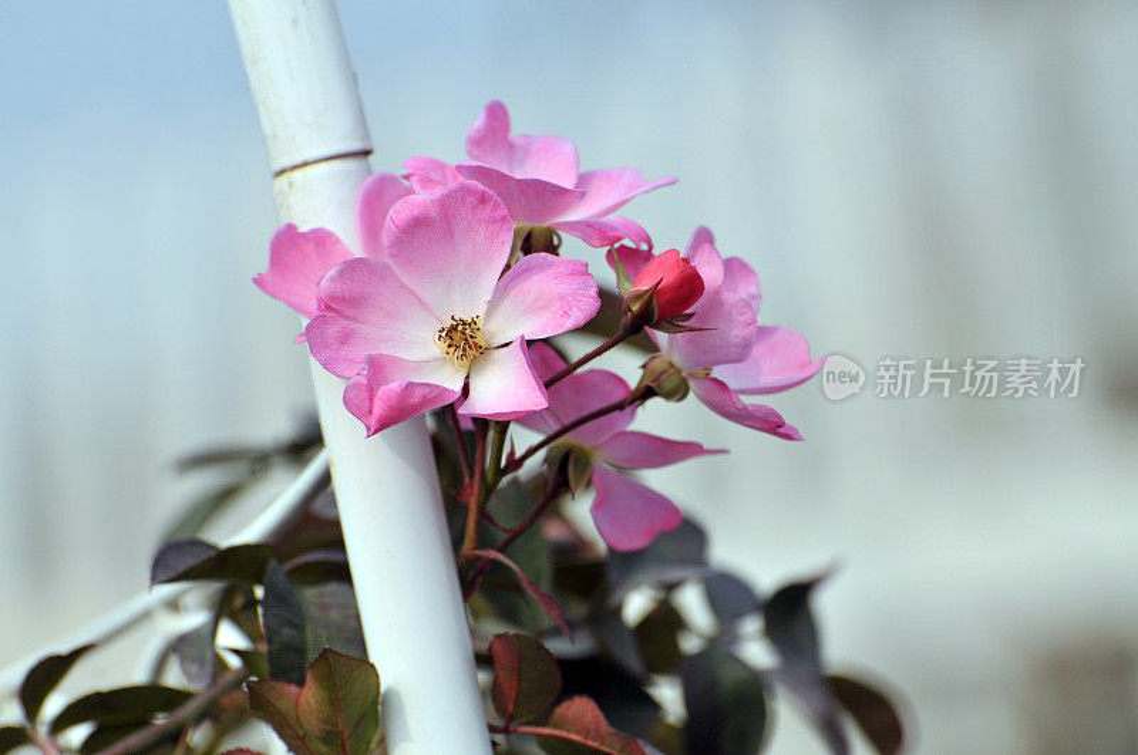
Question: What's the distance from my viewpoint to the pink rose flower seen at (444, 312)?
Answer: about 11.8 inches

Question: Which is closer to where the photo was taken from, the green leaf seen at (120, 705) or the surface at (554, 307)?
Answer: the surface at (554, 307)

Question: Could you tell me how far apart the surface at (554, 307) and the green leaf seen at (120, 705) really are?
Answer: about 7.2 inches

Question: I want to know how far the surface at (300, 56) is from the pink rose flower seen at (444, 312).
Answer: about 2.8 inches

